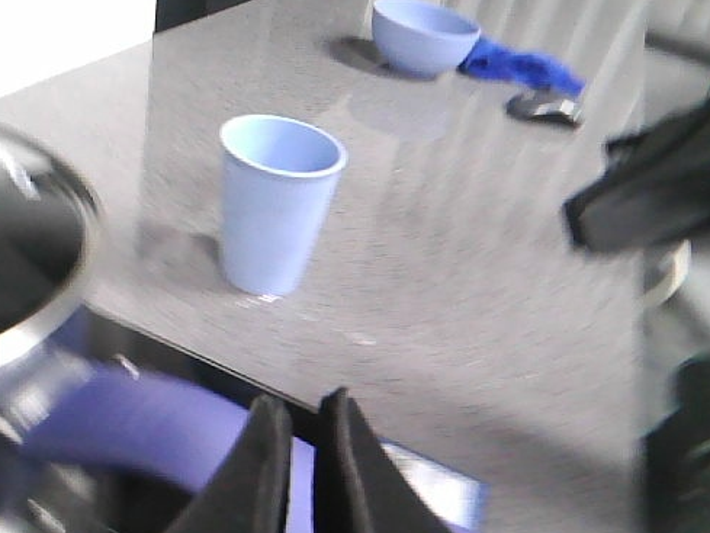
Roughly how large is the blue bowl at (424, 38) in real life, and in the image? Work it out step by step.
True size ≈ 12.7 cm
Edge pixels: (372, 24), (466, 53)
Size in pixels = √((466 - 372)² + (53 - 24)²) = 98 px
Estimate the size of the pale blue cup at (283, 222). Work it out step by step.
True size ≈ 12.3 cm
Edge pixels: (283, 118), (283, 294)
Size in pixels = 294 - 118 = 176 px
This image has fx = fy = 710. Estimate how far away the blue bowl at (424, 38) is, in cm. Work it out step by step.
Distance = focal length × true size / size in pixels = 710 × 12.7 / 98 = 92.0 cm
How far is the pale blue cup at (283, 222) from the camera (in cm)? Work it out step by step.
Distance = focal length × true size / size in pixels = 710 × 12.3 / 176 = 49.6 cm
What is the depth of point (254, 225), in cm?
46.4
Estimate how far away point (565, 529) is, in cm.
38.6
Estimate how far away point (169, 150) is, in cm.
64.6
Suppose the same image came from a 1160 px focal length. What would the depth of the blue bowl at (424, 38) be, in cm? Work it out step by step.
Distance = focal length × true size / size in pixels = 1160 × 12.7 / 98 = 150.3 cm
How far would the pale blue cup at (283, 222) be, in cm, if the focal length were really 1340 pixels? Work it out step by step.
Distance = focal length × true size / size in pixels = 1340 × 12.3 / 176 = 93.6 cm
